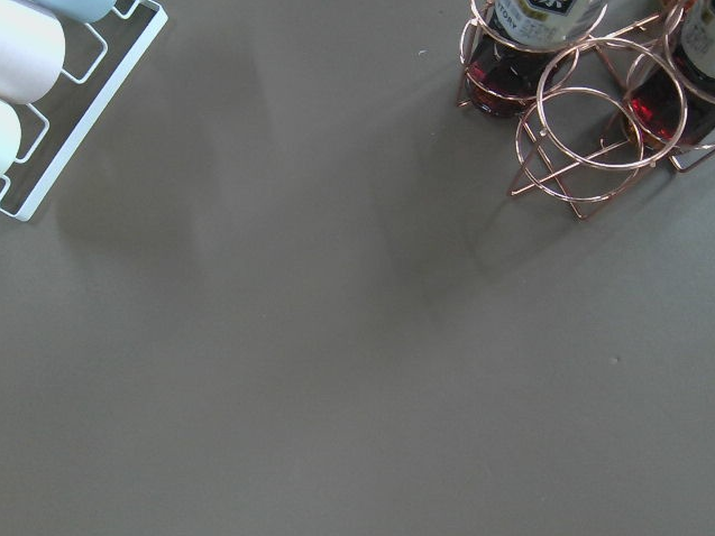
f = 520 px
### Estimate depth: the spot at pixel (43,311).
It's 0.421 m away.

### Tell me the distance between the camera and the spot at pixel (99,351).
Maybe 0.410 m.

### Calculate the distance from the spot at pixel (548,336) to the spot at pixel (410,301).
approx 0.106 m

